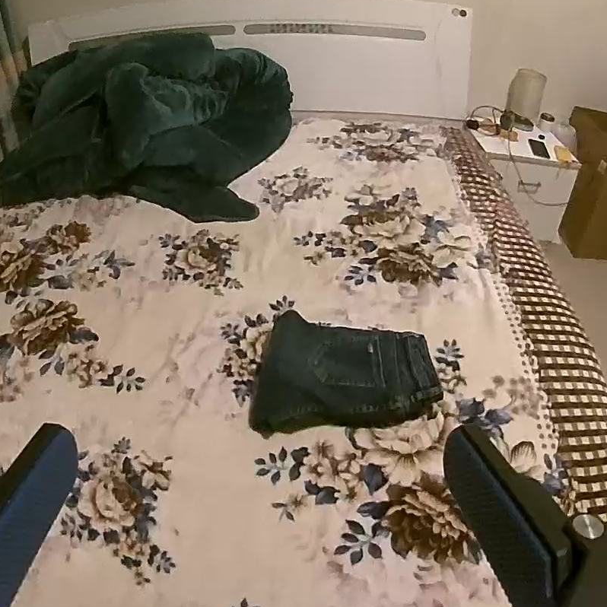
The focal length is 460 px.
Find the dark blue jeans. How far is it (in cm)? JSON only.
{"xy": [319, 375], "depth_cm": 73.4}
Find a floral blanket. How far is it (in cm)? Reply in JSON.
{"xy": [226, 595], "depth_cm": 52.9}
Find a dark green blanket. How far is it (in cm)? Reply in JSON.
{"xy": [159, 118], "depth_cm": 118.3}
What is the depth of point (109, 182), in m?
1.210
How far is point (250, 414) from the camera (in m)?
0.737
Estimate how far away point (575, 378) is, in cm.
72.7
